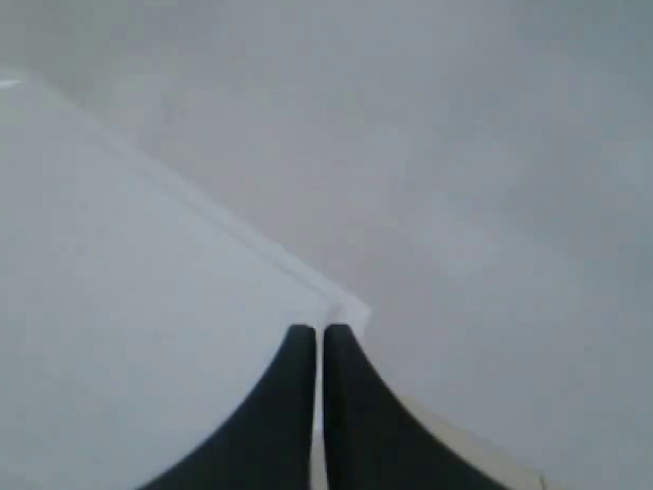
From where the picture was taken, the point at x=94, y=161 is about 37.2 cm away.
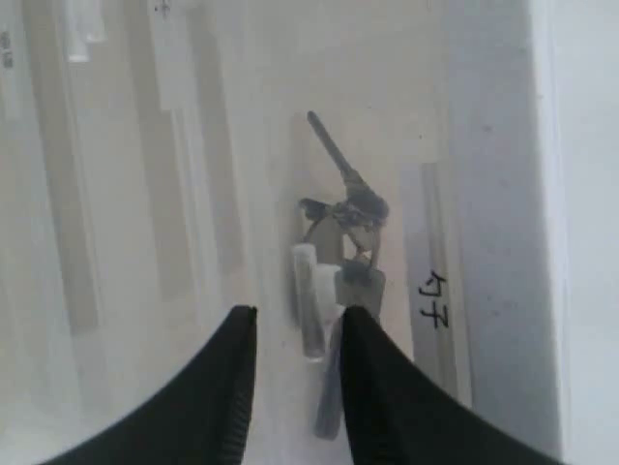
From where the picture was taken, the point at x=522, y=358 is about 9.2 cm away.
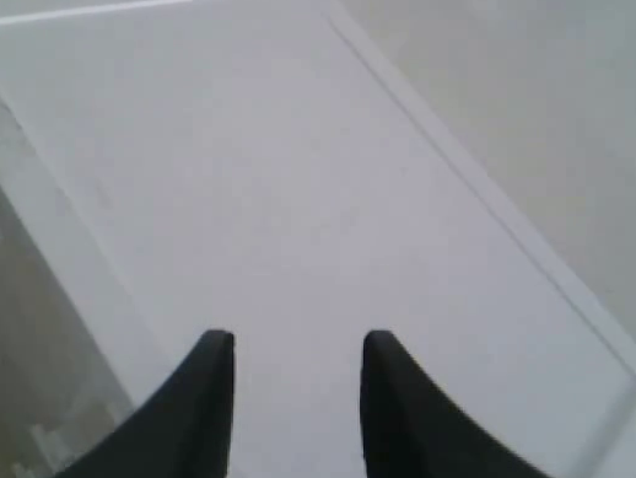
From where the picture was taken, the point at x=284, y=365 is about 24.9 cm away.
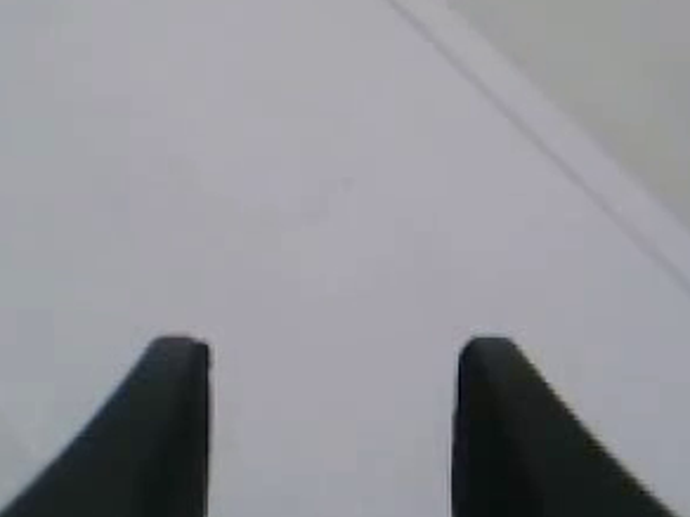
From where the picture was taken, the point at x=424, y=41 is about 43.1 cm away.
